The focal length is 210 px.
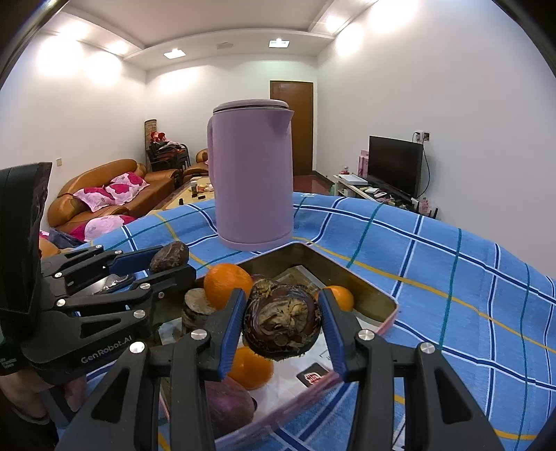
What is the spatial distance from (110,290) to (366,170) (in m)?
2.409

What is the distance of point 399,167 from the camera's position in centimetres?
153.9

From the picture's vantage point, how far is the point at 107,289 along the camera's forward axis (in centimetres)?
22.4

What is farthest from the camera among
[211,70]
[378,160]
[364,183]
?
[211,70]

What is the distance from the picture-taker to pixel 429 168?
1325mm

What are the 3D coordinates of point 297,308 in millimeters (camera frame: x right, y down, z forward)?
(8, 34, 100)

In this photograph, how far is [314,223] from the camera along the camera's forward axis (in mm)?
385

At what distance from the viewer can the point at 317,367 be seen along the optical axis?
0.514ft

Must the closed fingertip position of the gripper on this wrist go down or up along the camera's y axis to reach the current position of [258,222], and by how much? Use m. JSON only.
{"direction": "up", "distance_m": 0.062}

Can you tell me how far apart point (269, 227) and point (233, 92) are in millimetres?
4271

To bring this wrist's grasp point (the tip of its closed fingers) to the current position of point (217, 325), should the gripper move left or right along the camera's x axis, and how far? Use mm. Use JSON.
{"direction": "left", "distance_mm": 29}

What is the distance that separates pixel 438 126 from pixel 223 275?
1.797m

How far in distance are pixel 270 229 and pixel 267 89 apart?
4287mm

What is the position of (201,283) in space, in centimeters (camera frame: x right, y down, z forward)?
(-7.9, 4.4, 20.0)

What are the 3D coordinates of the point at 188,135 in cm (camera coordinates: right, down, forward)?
(-184.0, -207.4, 361.3)

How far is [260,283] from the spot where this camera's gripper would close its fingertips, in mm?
21

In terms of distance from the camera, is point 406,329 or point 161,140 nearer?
point 406,329

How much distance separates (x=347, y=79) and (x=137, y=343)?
3.382 m

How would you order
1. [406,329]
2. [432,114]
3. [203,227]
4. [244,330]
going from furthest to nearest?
[432,114]
[203,227]
[406,329]
[244,330]

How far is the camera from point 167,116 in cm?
334.0

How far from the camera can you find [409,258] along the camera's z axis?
265 mm

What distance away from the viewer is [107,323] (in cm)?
7.6

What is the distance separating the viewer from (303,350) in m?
0.096

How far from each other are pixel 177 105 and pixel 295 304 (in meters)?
4.674

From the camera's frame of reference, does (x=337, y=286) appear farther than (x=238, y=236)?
No

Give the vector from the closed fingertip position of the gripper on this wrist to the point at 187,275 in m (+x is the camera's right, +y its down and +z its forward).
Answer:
(-0.073, -0.009, 0.021)
